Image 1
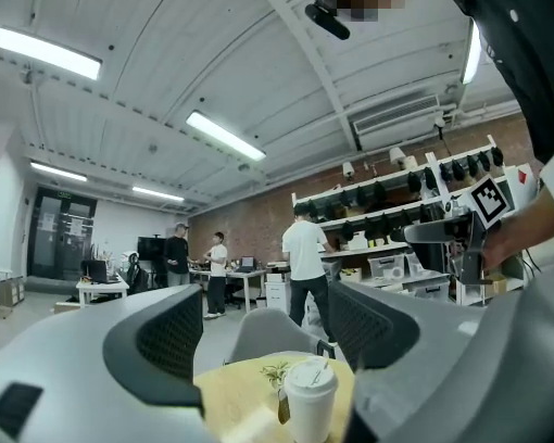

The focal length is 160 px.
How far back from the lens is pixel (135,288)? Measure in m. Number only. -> 1.85
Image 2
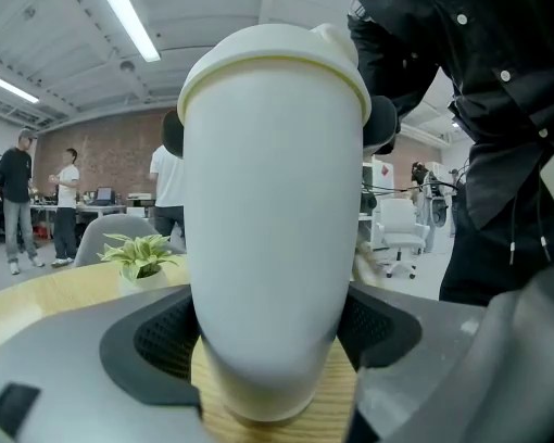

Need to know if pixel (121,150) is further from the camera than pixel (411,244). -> Yes
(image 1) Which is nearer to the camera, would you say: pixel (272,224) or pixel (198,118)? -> pixel (198,118)
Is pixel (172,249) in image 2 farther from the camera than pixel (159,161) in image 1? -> No
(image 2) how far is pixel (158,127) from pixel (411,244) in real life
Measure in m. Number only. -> 4.11
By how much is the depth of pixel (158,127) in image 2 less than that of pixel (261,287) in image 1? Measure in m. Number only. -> 1.32
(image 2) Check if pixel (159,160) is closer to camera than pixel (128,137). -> Yes
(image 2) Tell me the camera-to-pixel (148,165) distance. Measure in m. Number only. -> 2.27
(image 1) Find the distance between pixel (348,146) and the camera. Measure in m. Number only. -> 2.90
